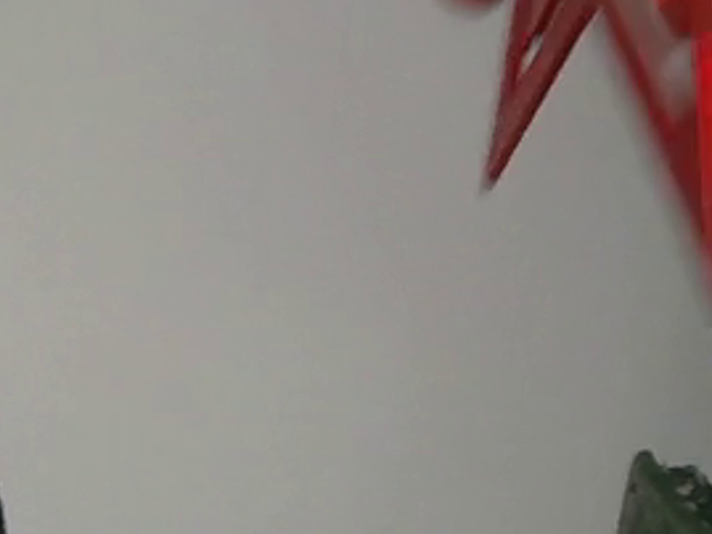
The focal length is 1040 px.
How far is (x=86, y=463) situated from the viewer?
60.5cm

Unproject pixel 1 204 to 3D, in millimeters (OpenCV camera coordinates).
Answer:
(-223, -39, 647)

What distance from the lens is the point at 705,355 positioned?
69.1 cm

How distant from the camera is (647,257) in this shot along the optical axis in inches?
27.93

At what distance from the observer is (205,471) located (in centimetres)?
61.6

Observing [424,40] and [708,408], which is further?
[424,40]

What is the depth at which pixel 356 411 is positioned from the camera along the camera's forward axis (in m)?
0.64

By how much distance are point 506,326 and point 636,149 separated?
0.17m

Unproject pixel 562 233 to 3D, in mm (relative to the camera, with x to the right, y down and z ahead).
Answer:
(137, -23, 706)

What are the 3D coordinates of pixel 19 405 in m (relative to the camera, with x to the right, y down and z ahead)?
(-0.196, 0.080, 0.608)

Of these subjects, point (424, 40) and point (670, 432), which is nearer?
point (670, 432)

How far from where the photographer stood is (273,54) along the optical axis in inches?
28.20

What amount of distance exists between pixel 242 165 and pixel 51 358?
0.567 ft

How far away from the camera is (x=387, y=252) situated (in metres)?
0.68

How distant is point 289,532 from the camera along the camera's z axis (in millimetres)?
615

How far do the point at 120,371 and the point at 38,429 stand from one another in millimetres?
57

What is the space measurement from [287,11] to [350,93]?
7.8 cm

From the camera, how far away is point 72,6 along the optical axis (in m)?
0.70

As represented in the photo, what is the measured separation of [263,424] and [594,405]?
0.681 ft

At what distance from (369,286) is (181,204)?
0.13 metres
